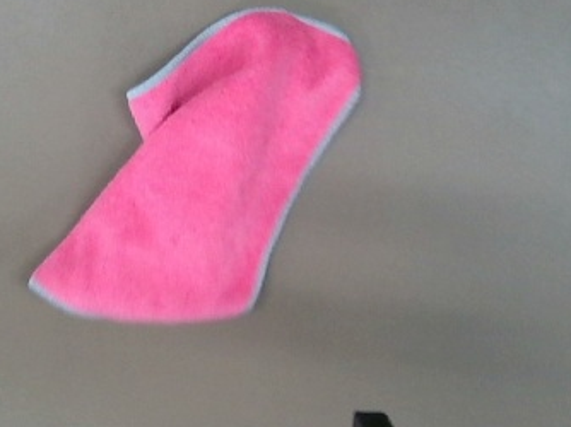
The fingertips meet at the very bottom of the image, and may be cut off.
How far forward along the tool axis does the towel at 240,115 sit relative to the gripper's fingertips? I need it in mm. 254mm.
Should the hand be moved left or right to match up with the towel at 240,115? Right.
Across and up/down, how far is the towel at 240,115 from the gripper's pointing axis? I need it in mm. Right 33mm, then up 74mm.
